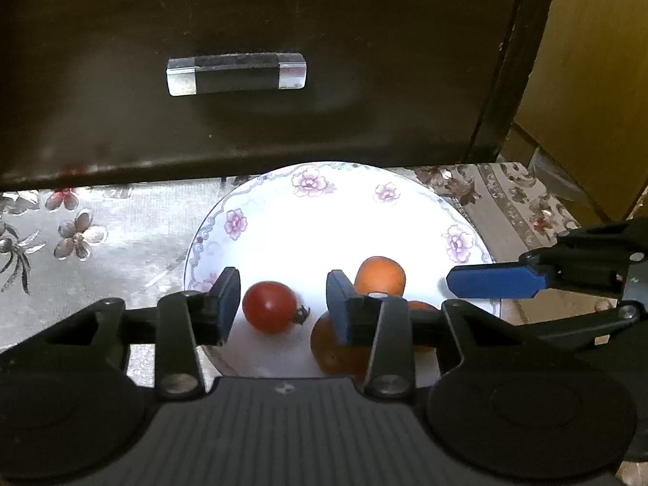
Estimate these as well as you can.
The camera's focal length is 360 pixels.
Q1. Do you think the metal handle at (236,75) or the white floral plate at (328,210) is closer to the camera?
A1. metal handle

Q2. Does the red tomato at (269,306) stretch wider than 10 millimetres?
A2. yes

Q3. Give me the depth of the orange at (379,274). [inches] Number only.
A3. 7.2

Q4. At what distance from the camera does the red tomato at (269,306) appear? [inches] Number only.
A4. 6.9

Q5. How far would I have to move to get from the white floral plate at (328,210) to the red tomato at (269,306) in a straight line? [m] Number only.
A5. 0.099

